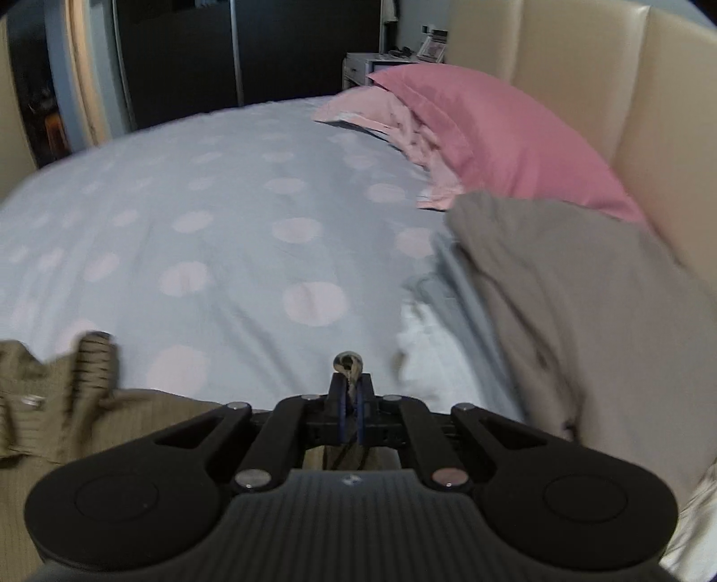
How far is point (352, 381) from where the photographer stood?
123 mm

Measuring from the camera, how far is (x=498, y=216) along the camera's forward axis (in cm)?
19.5

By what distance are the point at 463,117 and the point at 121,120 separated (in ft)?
6.90

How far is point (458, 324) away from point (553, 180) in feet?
1.18

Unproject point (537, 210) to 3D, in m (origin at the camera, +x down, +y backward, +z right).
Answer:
(-0.063, -0.203, 0.125)

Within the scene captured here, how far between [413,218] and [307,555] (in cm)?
50.1

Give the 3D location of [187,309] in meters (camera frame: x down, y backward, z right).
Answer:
(0.009, -0.361, -0.199)

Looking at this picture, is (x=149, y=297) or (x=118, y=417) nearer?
(x=118, y=417)

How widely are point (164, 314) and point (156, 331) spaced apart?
26 mm

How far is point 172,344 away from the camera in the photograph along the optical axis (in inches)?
12.79

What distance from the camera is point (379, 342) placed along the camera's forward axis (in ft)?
1.11

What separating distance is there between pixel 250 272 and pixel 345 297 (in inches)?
5.02

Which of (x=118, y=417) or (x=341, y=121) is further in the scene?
(x=341, y=121)

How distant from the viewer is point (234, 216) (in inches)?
19.67

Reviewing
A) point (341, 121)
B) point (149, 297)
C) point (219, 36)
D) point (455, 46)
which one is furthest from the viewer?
point (219, 36)

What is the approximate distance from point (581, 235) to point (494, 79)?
61.8cm

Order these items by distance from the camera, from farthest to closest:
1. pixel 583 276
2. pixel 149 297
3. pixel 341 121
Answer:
pixel 341 121 → pixel 149 297 → pixel 583 276

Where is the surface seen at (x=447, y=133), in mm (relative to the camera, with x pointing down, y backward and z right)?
(-303, -535, 163)

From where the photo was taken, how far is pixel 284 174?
60.3 centimetres

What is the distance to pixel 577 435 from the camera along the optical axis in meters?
0.12

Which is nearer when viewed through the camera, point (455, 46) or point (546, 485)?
point (546, 485)

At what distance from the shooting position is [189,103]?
5.315ft

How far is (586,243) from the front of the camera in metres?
0.18
